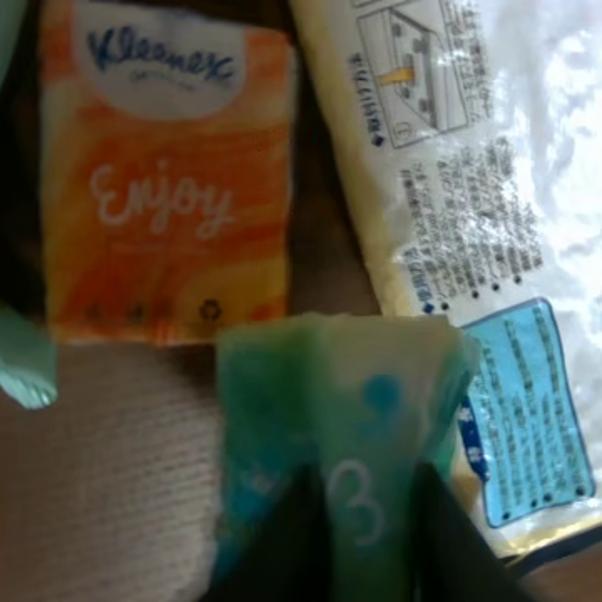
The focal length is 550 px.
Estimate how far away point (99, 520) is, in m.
0.15
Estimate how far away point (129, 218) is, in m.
0.11
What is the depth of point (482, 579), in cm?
6.1
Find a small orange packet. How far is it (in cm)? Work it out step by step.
Pixel: (168, 82)
Endpoints: (42, 169), (289, 178)
Size in pixels = sqrt((289 - 42)^2 + (178 - 169)^2) = 247 px
Physical size: about 5.1 cm
Distance = focal length * physical size / size in pixels = 550 * 5.1 / 247 = 11.4 cm
